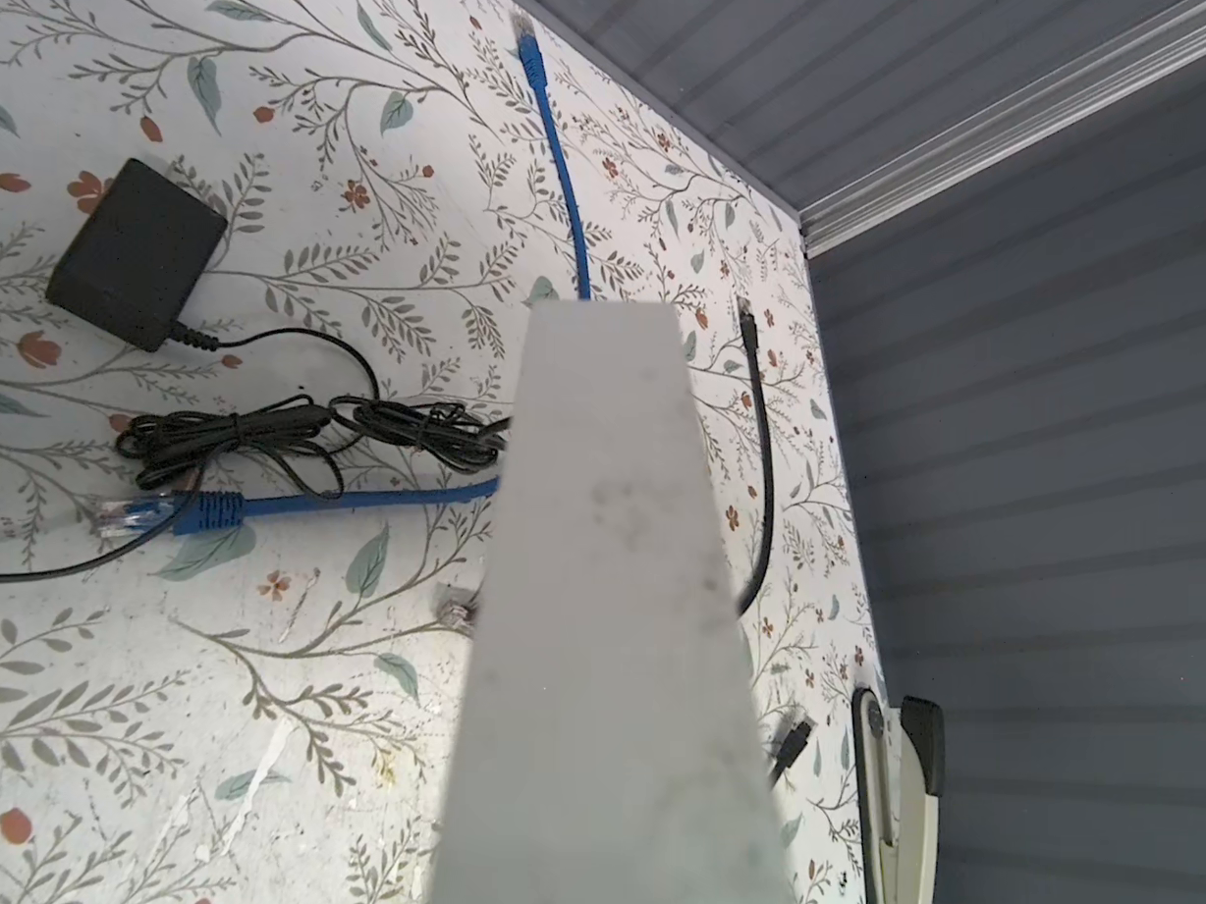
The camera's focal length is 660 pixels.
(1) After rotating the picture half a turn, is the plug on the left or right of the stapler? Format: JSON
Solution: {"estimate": "right"}
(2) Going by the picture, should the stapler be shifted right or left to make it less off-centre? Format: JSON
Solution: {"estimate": "left"}
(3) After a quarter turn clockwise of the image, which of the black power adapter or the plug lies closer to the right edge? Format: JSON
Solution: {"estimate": "the black power adapter"}
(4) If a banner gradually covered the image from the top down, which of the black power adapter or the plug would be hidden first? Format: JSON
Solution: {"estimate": "the black power adapter"}
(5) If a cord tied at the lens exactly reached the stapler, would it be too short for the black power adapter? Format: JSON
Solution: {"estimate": "no"}
